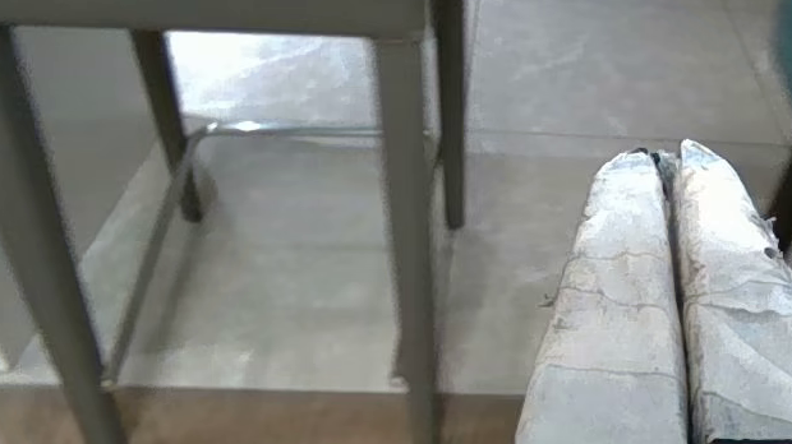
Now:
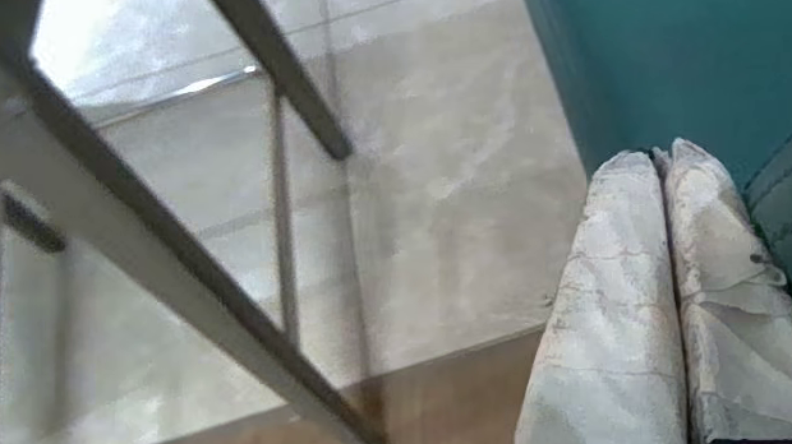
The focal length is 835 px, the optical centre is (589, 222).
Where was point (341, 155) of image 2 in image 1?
[454, 225]
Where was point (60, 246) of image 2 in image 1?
[198, 218]
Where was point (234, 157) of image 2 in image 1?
[363, 200]
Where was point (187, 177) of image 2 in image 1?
[319, 202]
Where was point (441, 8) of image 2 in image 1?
[559, 149]
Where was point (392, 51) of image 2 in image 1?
[512, 166]
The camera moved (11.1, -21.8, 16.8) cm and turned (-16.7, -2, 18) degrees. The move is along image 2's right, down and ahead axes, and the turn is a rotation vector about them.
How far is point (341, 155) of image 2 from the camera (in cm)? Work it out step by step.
In image 1: (454, 225)
Lens distortion: small
With the camera's turn undone = (454, 225) rotated by (16.7, 2, -18) degrees = (448, 19)
Shift in y = 19 − 155 = -136 px
Pixels from centre = 19 − 222 = -203 px
Depth = (focal length × move down − pixels from centre × move ahead) / shift = (835 × (-21.8) − (-203) × 16.8) / (-136) = (-18203 − (-3410.4)) / (-136) = -14792.6 / (-136) = 108.8 cm
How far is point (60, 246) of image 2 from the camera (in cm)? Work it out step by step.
In image 1: (198, 218)
Lens distortion: small
With the camera's turn undone = (198, 218) rotated by (16.7, 2, -18) degrees = (204, 94)
Shift in y = 94 − 246 = -152 px
Pixels from centre = 94 − 222 = -128 px
Depth = (focal length × move down − pixels from centre × move ahead) / shift = (835 × (-21.8) − (-128) × 16.8) / (-152) = (-18203 − (-2150.4)) / (-152) = -16052.6 / (-152) = 105.6 cm
